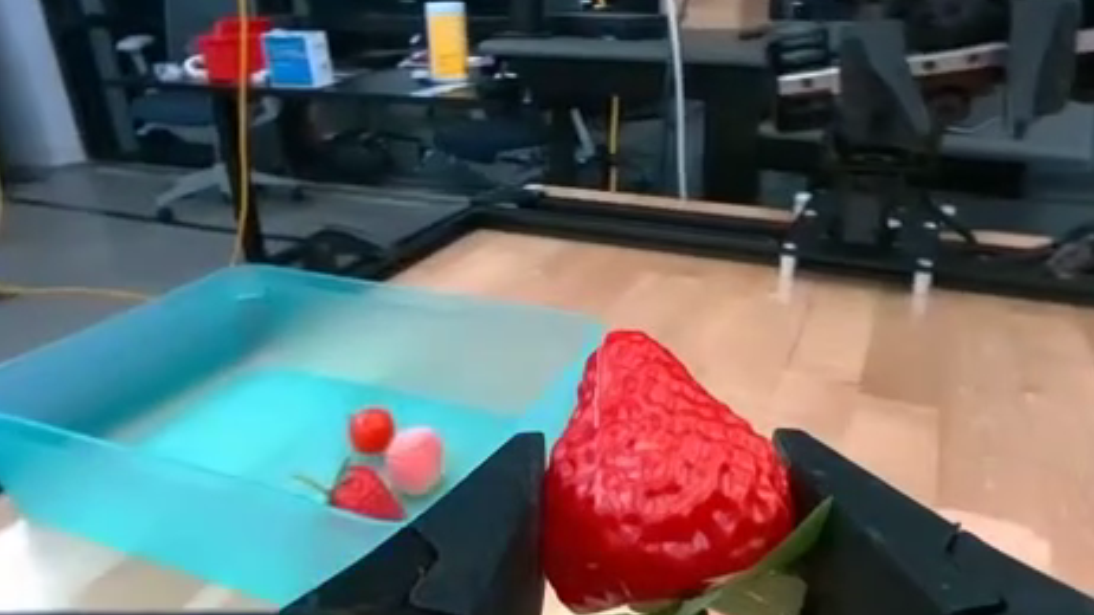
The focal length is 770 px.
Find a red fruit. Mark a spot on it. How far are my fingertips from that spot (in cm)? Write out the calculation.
Where the fingertips would meet: pixel (660, 475), depth: about 11.0 cm
Red fruit: pixel (668, 500), depth: about 7.9 cm
Ahead = object depth - fingertip depth = 7.9 - 11.0 = -3.1 cm
Right of the fingertips: about -0.2 cm
Down from the fingertips: about -0.3 cm
Total distance = sqrt(ahead^2 + right^2 + down^2) = sqrt((-3.1)^2 + (-0.2)^2 + (-0.3)^2) = 3.1 cm
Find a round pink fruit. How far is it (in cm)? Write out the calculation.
Location: (410, 460)
Edge pixels: (413, 429), (413, 495)
Size in pixels = 495 - 429 = 66 px
Real size: about 3.2 cm
Depth = focal length * real size / size in pixels = 770 * 3.2 / 66 = 37.3 cm
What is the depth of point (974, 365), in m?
0.499
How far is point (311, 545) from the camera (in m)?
0.282
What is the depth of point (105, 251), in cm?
327.1
